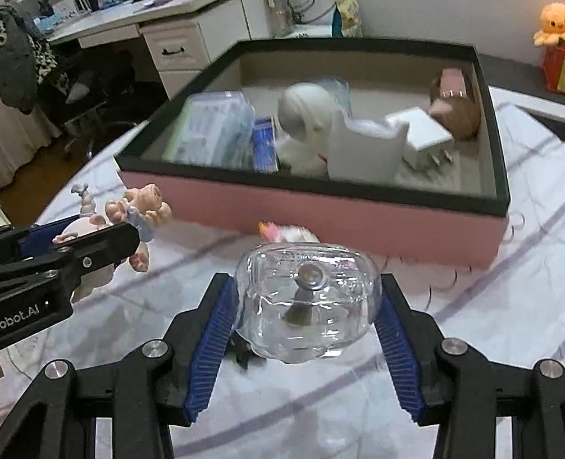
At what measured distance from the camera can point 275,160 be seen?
27.0 cm

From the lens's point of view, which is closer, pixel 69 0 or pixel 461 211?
pixel 461 211

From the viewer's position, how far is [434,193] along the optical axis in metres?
0.167

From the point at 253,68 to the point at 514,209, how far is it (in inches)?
13.09

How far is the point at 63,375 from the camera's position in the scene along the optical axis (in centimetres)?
6.7

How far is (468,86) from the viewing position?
25.3 centimetres

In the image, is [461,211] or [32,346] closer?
[461,211]

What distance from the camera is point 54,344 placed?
0.685ft

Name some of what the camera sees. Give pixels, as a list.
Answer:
- clear glass bottle [308,306]

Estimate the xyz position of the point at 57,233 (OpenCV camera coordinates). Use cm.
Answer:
(-13.7, 0.6, 18.0)

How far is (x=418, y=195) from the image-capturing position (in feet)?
0.563

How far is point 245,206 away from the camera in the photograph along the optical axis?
22.7cm

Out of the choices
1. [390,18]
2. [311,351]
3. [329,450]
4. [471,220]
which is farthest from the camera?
[390,18]

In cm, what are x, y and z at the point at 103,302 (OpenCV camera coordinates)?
(-13.3, 5.6, 22.9)

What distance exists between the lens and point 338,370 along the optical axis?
0.573 ft

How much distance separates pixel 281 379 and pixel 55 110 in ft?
6.237

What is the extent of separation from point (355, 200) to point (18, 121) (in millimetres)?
2607

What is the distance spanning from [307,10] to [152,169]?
4.430 ft
